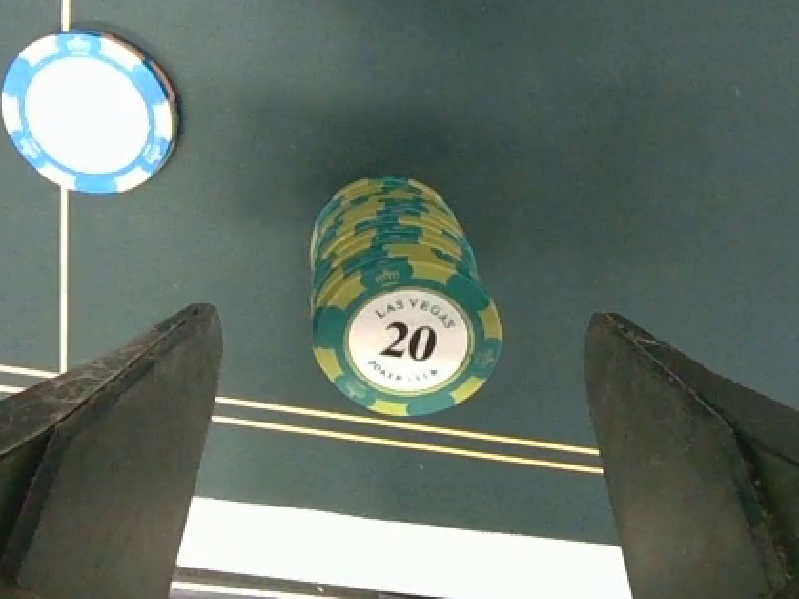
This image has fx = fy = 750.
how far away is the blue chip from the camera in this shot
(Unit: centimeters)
17.6 centimetres
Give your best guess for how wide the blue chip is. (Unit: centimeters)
4.1 centimetres
